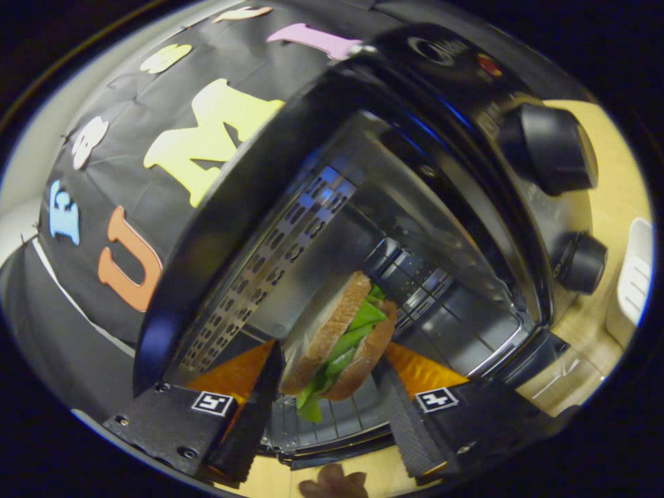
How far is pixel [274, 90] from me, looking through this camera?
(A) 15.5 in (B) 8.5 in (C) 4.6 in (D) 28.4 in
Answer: A
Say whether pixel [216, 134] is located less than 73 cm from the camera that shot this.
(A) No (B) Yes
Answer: B
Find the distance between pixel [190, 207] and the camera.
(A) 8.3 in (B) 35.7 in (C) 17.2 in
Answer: C
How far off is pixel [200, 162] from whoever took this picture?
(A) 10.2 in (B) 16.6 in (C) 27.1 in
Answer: B
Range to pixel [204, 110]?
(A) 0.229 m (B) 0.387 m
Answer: B
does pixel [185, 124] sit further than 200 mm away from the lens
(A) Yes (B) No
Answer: A
